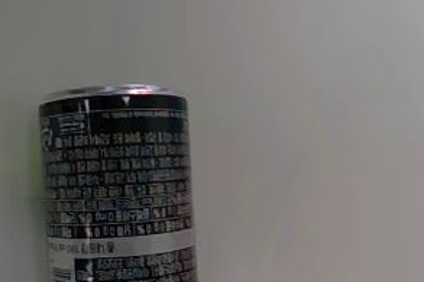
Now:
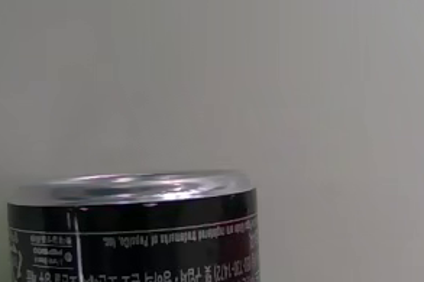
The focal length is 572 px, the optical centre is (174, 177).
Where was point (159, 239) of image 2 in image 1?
[133, 114]
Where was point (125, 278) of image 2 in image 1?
[114, 135]
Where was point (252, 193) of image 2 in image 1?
[184, 99]
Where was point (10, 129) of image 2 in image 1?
[31, 67]
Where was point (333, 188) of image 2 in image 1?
[240, 123]
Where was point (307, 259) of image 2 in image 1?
[223, 169]
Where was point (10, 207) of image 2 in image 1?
[41, 107]
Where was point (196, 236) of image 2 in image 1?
[153, 114]
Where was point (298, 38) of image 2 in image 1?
[215, 21]
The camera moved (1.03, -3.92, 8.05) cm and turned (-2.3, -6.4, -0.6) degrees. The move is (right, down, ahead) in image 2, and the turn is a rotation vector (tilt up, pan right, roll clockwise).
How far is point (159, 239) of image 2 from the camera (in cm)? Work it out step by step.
Same point in image 1: (133, 114)
Lens distortion: small
With the camera's turn undone = (133, 114) rotated by (2.3, 6.4, 0.6) degrees = (198, 91)
Parallax in y = 91 - 239 = -148 px
Pixels from centre = 91 - 177 = -86 px
Depth = (focal length · move down - pixels from centre · move ahead) / parallax = (572 · (-3.92) - (-86) · 8.05) / (-148) = (-2242.24 - (-692.3)) / (-148) = -1549.94 / (-148) = 10.5 cm
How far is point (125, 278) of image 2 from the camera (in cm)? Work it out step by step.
Same point in image 1: (114, 135)
Lens distortion: small
With the camera's turn undone = (114, 135) rotated by (2.3, 6.4, 0.6) degrees = (179, 112)
Parallax in y = 112 - 278 = -166 px
Pixels from centre = 112 - 177 = -65 px
Depth = (focal length · move down - pixels from centre · move ahead) / parallax = (572 · (-3.92) - (-65) · 8.05) / (-166) = (-2242.24 - (-523.25)) / (-166) = -1718.99 / (-166) = 10.4 cm
